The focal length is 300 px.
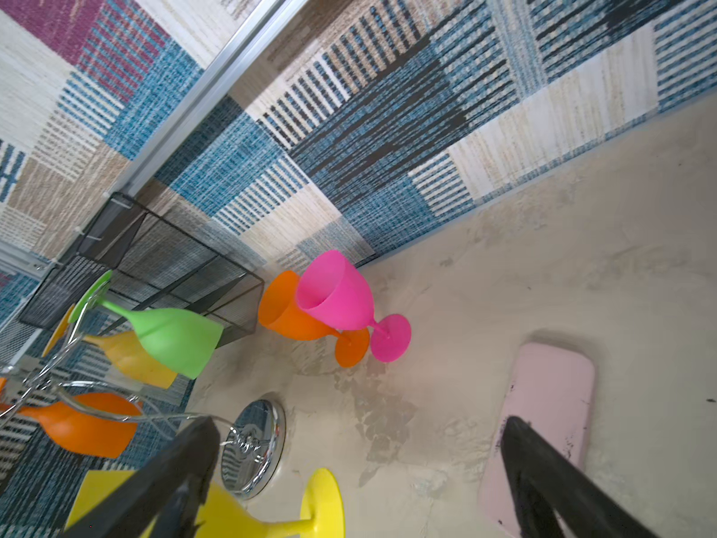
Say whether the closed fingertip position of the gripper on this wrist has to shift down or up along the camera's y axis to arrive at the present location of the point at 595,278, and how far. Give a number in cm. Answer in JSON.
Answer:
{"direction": "up", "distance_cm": 4.0}

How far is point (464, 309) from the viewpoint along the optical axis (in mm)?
431

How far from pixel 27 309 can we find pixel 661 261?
93.8 centimetres

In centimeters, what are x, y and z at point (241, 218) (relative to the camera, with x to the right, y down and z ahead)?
(-23.0, -9.3, 58.9)

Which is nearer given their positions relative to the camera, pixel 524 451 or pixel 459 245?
pixel 524 451

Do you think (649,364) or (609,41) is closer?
(649,364)

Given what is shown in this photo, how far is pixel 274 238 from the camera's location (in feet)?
2.040

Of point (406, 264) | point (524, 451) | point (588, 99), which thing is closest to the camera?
point (524, 451)

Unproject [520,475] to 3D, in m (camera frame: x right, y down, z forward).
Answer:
(0.046, 0.055, 0.087)

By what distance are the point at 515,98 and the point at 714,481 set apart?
41.5 centimetres

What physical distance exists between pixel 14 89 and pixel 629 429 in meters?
0.821

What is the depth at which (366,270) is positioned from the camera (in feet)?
2.023

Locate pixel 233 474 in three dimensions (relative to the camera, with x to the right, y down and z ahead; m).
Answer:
(-0.215, 0.327, 0.518)

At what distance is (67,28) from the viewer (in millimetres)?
367

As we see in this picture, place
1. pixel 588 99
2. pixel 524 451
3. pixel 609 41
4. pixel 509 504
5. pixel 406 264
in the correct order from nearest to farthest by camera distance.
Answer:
pixel 524 451
pixel 509 504
pixel 609 41
pixel 588 99
pixel 406 264

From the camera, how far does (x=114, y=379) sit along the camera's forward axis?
0.736m

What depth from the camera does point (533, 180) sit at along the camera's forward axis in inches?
18.51

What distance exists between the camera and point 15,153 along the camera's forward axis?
19.24 inches

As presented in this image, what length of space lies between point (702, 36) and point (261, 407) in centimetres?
79.1

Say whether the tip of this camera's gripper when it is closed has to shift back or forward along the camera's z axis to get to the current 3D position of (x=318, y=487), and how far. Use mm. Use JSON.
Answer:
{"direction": "forward", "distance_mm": 162}

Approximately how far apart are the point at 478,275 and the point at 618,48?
1.001 ft

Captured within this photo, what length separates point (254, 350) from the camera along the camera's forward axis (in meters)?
0.719

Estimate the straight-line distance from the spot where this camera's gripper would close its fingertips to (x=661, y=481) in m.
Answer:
0.302

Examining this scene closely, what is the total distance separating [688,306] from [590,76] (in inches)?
11.20

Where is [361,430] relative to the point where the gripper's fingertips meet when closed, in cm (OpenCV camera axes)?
(0.4, 16.4, 33.6)

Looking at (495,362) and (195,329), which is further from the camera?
(195,329)

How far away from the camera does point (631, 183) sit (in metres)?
0.378
